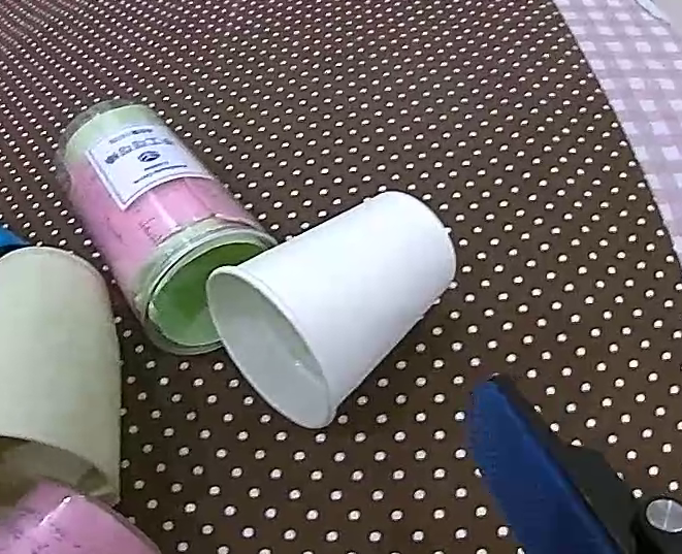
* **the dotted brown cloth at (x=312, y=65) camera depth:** 17.0 in
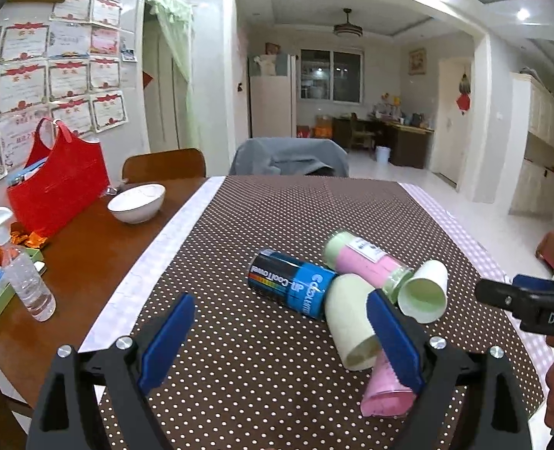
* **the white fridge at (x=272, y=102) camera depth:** 137.0 in
